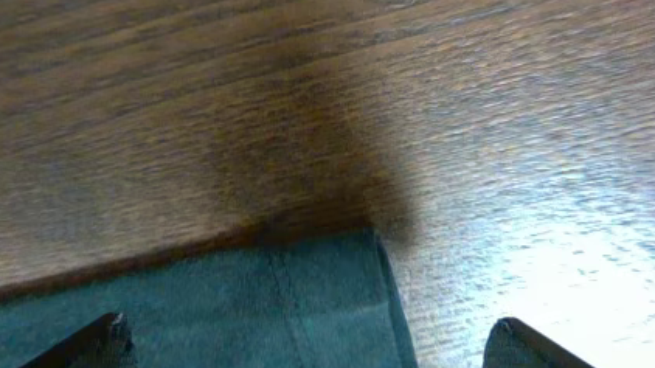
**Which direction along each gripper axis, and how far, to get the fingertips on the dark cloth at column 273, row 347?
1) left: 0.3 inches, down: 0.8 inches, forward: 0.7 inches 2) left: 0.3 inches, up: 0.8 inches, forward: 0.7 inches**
1

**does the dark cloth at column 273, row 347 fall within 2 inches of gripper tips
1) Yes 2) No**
1

